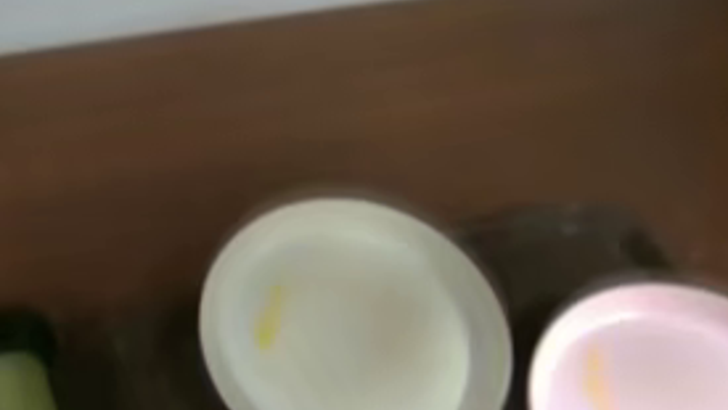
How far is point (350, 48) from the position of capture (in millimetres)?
740

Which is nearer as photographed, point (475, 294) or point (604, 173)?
point (475, 294)

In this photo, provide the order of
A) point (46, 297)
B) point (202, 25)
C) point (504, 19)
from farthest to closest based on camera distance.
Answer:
point (504, 19) → point (202, 25) → point (46, 297)

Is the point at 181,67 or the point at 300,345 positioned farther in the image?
the point at 181,67

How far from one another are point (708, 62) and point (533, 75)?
16.5cm

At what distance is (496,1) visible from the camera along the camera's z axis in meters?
0.82

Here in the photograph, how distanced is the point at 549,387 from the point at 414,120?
0.25 m

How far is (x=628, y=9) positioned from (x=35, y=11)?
1.721 ft

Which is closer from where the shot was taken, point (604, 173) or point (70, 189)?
point (70, 189)

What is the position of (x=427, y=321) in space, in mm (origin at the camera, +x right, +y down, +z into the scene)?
(38, 75, 561)

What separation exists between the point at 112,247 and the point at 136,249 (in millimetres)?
16

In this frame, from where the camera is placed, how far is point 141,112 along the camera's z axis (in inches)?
25.30

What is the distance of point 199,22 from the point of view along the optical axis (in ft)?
2.38

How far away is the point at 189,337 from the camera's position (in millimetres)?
516

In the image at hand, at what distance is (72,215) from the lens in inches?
22.17

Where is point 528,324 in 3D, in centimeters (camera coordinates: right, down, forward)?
(10.3, 7.8, 58.0)

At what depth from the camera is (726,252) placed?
2.191ft

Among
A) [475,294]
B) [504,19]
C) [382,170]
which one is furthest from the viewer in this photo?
[504,19]

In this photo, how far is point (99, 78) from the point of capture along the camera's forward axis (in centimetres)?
65.8

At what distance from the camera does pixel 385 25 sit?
2.528 ft

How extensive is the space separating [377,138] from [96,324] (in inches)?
10.51

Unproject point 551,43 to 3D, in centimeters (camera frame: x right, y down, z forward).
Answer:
(15.5, -13.5, 79.6)

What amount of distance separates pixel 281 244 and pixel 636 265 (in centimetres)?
25.2
